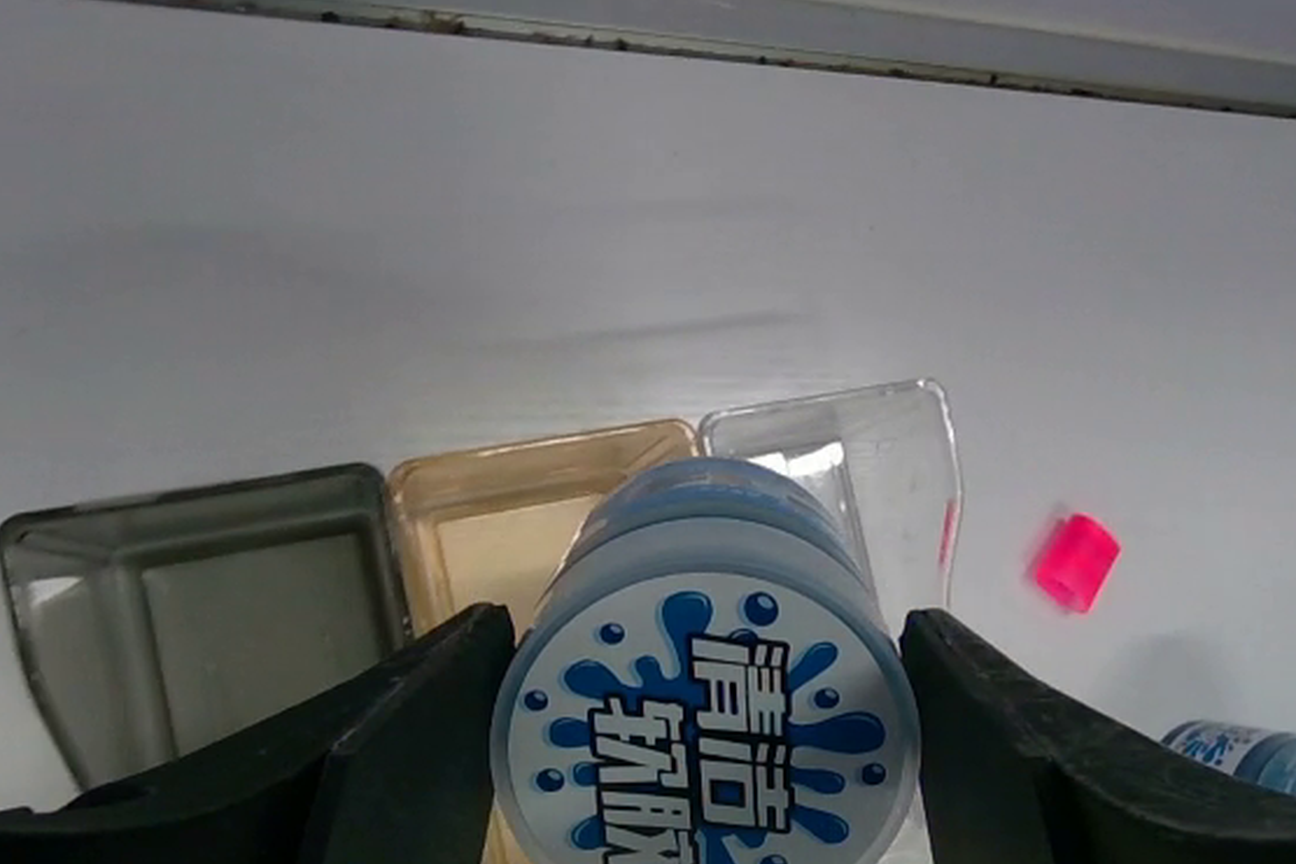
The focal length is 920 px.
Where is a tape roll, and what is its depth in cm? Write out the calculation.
Pixel: (705, 653)
Edge pixels: (535, 617), (912, 806)
Size in pixels = √((912 - 535)² + (806 - 617)²) = 422 px
Physical size ≈ 6.2 cm
Depth = focal length · physical size / size in pixels = 920 · 6.2 / 422 = 13.5 cm
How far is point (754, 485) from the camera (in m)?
0.156
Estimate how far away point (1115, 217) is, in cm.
38.8
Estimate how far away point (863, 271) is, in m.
0.343
